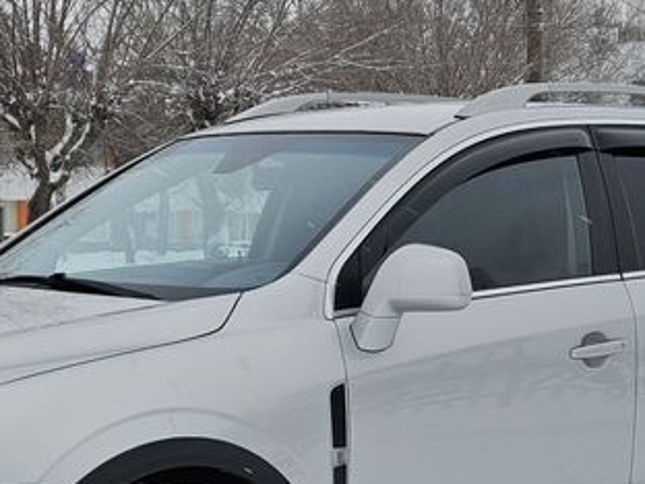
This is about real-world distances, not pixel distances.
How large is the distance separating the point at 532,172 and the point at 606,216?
0.94 feet

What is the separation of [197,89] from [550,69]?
33.2ft

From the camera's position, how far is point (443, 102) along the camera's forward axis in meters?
5.09

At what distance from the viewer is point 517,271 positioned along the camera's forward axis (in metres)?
4.63

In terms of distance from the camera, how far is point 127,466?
3.71 metres

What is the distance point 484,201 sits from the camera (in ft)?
15.3

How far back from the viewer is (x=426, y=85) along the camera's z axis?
3226 cm

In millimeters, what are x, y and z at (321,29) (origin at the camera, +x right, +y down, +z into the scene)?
(-23, -3717, 28444)

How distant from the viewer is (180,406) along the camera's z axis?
3.83m

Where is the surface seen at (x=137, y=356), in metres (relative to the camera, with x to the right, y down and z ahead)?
(-0.44, 0.28, 3.83)

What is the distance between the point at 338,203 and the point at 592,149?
96 cm

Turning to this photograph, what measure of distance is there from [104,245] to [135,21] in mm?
18153

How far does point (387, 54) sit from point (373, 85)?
4.60ft

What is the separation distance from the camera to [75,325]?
3893mm

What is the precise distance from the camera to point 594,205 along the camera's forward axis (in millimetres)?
4902

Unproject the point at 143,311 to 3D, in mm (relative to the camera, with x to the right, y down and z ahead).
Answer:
(-447, 173, 3997)

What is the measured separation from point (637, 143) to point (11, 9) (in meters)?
17.4

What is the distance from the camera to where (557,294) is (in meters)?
4.65
